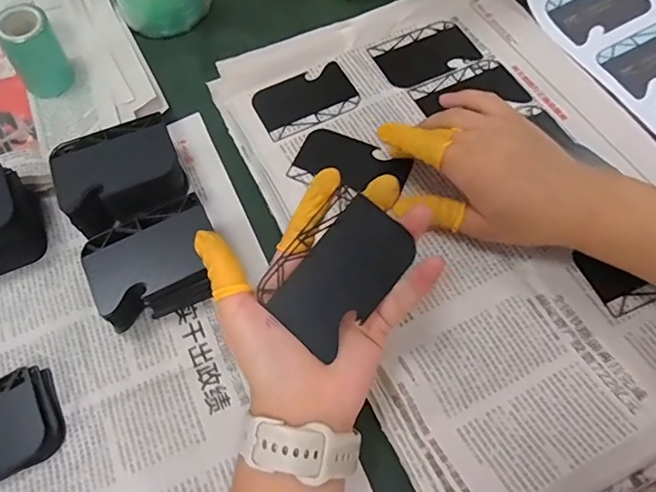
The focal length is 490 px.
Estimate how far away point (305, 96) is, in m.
0.416
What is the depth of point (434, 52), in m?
0.430
